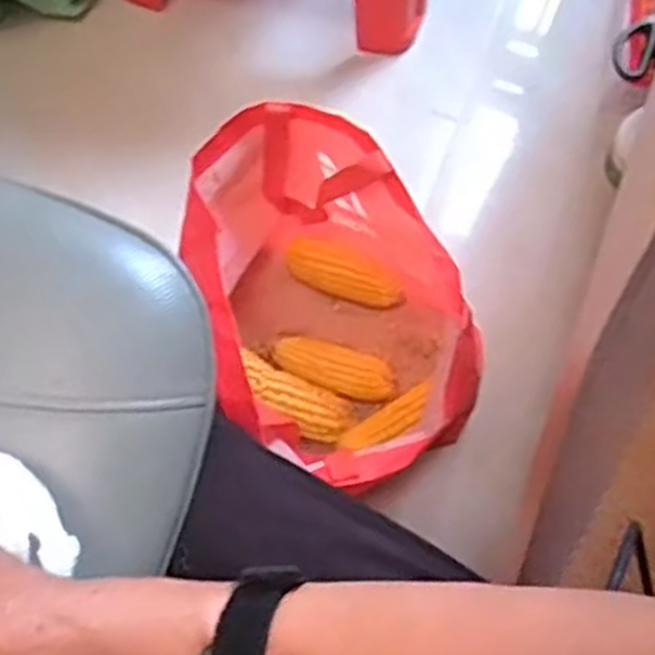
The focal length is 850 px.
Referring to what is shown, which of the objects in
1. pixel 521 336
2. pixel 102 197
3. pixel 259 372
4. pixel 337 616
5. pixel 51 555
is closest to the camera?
pixel 337 616

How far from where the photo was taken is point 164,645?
0.984ft

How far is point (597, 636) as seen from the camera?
10.20 inches

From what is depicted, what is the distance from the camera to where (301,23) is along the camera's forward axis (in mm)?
1010

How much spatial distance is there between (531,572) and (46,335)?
1.039ft

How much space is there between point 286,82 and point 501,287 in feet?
1.17

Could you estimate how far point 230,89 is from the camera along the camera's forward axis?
1033 mm

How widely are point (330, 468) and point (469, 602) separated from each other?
15.75 inches

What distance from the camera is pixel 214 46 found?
3.352 feet

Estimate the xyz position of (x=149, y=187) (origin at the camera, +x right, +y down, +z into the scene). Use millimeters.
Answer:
(-196, -154, 939)

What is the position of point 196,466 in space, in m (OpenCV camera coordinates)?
(-0.069, 0.073, 0.444)

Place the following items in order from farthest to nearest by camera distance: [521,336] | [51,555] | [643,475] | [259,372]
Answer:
[521,336]
[259,372]
[643,475]
[51,555]

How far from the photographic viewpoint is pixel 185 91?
102.3 cm

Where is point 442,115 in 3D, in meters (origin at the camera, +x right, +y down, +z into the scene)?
(0.136, -0.252, 1.021)

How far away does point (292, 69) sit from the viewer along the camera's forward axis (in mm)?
1030

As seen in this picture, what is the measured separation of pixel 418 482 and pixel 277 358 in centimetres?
19.3

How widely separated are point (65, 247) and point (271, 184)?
379 millimetres

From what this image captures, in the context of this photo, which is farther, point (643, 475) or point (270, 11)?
point (270, 11)

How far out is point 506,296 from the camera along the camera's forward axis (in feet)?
3.36

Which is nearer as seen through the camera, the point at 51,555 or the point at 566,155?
the point at 51,555

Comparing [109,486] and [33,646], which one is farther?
[109,486]

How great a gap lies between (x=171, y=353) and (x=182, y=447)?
1.97 inches

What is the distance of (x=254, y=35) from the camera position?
3.337 feet
